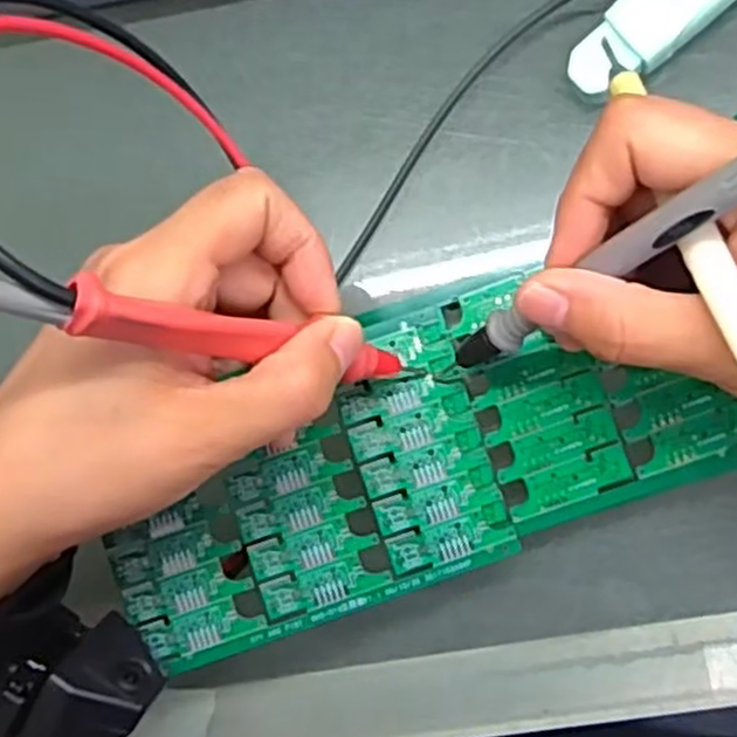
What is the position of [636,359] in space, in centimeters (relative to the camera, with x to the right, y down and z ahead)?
(7.1, -0.2, 21.9)

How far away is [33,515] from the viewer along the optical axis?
214 mm

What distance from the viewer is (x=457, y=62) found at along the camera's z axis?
31.5 centimetres

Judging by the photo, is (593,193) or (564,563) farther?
(564,563)

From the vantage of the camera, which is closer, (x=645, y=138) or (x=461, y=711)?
(x=645, y=138)

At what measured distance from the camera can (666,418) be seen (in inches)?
10.71

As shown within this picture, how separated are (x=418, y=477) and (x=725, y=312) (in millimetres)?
113

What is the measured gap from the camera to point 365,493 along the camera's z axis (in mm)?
277

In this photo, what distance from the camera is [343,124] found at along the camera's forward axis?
0.320 metres

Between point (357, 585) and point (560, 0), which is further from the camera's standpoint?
point (560, 0)

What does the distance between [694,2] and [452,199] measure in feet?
0.334

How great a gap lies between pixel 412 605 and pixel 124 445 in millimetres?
131

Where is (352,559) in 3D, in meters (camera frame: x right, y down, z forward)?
(-0.005, 0.063, 0.274)

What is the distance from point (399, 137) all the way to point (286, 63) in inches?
2.16

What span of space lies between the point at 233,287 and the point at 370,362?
0.152 feet

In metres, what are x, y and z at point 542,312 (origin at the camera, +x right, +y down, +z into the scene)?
(0.047, -0.015, 0.227)

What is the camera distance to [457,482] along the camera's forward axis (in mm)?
278

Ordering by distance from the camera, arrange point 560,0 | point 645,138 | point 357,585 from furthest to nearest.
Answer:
1. point 560,0
2. point 357,585
3. point 645,138

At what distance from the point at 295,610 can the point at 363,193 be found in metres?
0.150

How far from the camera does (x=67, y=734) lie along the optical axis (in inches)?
10.00

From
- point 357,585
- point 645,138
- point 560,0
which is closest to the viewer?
point 645,138

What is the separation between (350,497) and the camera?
0.277 m

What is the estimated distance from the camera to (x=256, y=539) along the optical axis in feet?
0.903
